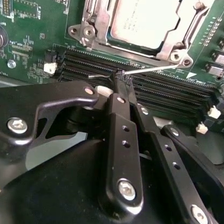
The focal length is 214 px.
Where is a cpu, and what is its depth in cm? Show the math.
Pixel: (146, 10)
Opposite edges: (117, 5), (177, 22)
Apparent size = √((177 − 117)² + (22 − 5)²) = 62 px
True size ≈ 4.3 cm
Distance from the camera = focal length × true size ÷ apparent size = 214 × 4.3 ÷ 62 = 14.8 cm
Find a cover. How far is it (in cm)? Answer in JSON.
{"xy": [189, 21], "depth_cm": 14.7}
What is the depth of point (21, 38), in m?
0.18
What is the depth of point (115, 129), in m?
0.09
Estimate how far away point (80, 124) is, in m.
0.11
